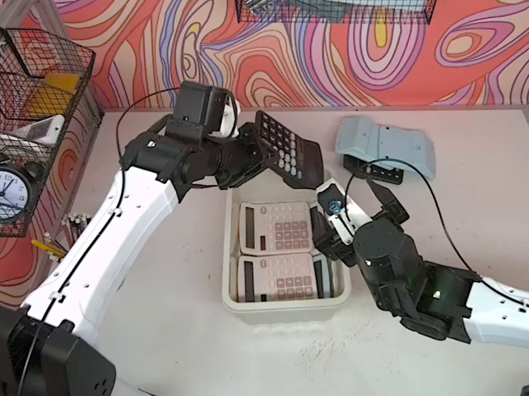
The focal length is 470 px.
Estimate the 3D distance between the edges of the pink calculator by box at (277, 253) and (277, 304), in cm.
9.4
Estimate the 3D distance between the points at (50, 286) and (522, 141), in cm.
109.3
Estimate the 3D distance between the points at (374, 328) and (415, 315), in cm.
33.7
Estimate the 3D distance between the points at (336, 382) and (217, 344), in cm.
22.6
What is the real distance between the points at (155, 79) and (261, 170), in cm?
61.7
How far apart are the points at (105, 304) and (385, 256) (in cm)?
30.5
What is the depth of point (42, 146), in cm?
72.0
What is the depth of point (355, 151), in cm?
106.2
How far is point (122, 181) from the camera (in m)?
0.508
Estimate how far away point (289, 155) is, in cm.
80.2
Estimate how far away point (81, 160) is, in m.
1.172
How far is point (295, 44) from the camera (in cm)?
112.2
